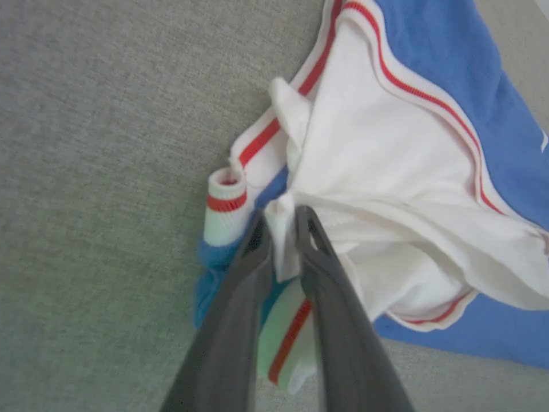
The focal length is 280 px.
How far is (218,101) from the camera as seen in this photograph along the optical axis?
0.10m

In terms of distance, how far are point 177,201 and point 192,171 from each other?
11 mm

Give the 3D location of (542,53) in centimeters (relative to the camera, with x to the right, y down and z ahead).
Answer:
(24.3, -13.8, 23.8)

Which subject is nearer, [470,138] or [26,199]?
[26,199]

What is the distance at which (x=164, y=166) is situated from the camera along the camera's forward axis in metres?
0.09

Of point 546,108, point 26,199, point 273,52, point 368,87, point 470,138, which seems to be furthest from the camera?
point 546,108

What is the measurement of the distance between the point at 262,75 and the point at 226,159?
0.119ft

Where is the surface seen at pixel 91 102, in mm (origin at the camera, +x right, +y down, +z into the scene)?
(-56, -32, 83)

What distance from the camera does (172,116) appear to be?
0.305 feet

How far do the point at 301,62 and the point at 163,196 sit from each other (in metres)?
0.08

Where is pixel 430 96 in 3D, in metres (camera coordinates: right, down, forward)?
(0.089, -0.063, 0.158)

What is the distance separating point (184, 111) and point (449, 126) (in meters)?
0.15

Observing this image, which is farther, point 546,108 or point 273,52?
point 546,108

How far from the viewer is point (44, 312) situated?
0.08 metres

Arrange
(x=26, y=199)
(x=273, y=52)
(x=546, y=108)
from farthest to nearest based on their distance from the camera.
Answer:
(x=546, y=108)
(x=273, y=52)
(x=26, y=199)

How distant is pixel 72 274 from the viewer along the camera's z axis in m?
0.08

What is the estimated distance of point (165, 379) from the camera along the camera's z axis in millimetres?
99

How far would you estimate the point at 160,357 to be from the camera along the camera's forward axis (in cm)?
9.6

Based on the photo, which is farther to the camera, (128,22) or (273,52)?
(273,52)

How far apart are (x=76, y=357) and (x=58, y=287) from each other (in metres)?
0.02

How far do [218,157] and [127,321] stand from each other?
0.06m

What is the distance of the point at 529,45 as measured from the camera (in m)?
0.22

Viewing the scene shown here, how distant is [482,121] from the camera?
7.27 inches
